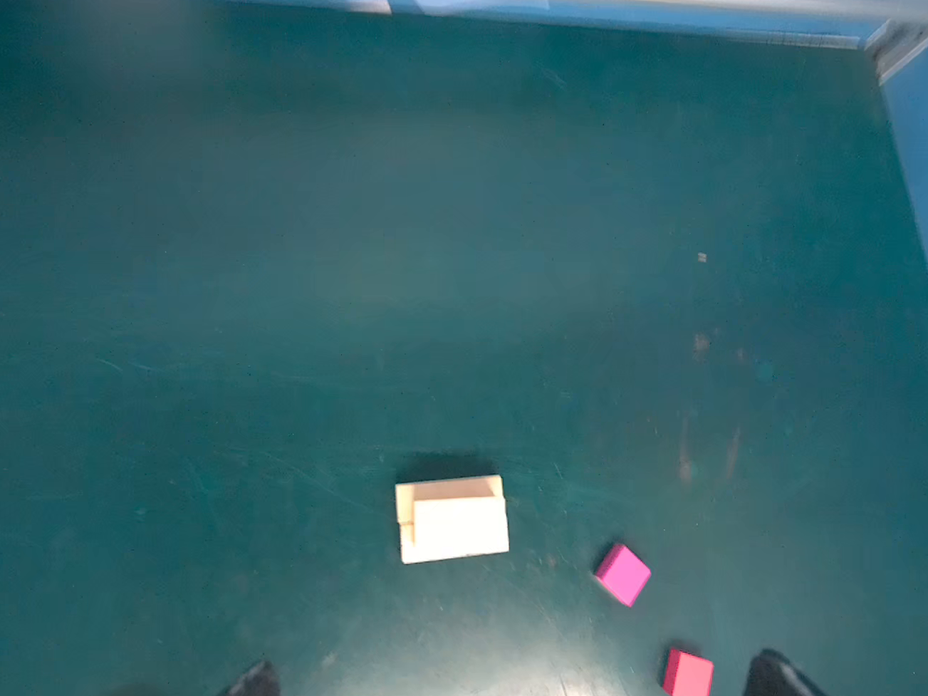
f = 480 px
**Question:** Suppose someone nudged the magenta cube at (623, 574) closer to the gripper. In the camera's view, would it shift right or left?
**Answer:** left

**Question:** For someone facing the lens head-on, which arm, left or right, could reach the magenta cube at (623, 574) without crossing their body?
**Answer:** left

